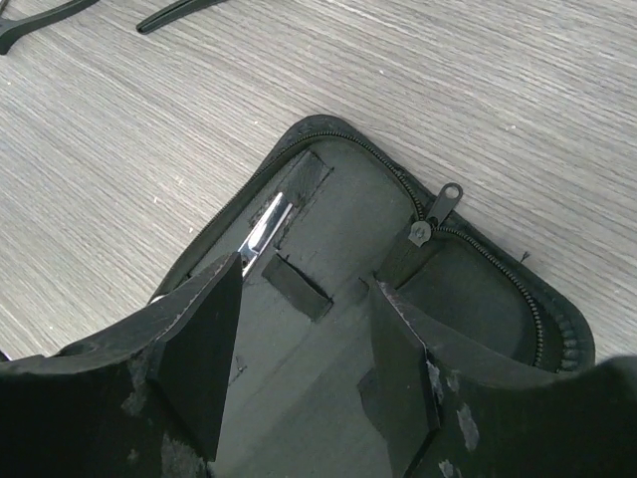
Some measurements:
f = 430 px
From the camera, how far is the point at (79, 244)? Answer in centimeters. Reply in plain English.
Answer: Maybe 30 cm.
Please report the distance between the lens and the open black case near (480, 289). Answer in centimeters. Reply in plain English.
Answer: I'd say 21 cm.
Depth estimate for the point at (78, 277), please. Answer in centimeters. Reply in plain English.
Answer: The point at (78, 277) sits about 30 cm away.
